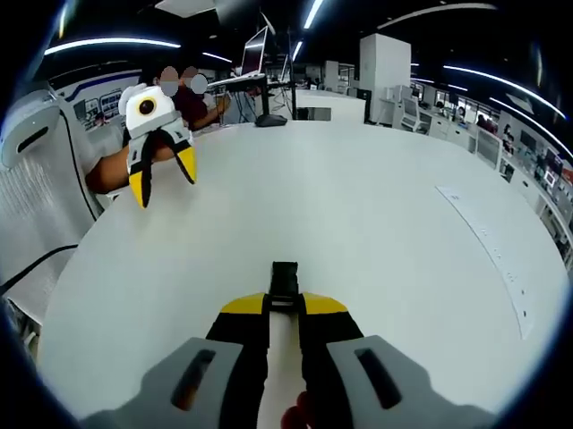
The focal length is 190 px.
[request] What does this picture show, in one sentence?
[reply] A wide-angle view from a gripper holding a small black object over a white table, with another yellow-tipped gripper to the left and a busy workspace behind.
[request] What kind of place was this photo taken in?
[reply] An open-plan office or lab
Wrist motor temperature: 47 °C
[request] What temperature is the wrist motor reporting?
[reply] The wrist motor is reporting 47 °C.
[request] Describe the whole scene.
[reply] A gripper with yellow-tipped jaws holds a small black object over a large, mostly bare white surface. On the left, a hand holds a second white gripper with yellow tips, and a long white strip lies on the right. Behind are people, desks and screens under bright strip lights.
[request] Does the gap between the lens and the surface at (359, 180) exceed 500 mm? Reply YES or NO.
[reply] NO
